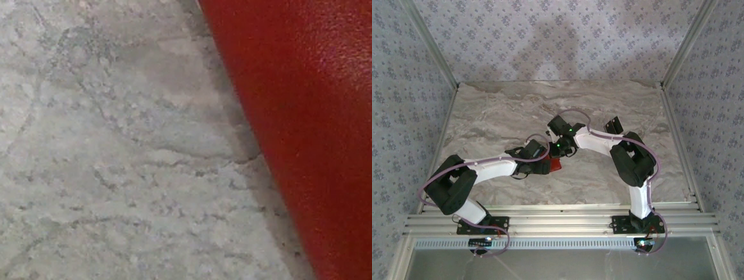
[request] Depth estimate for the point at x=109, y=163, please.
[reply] 95 millimetres
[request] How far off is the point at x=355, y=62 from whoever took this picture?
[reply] 82 millimetres
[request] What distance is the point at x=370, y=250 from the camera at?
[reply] 91 millimetres
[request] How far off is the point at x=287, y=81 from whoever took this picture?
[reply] 84 millimetres
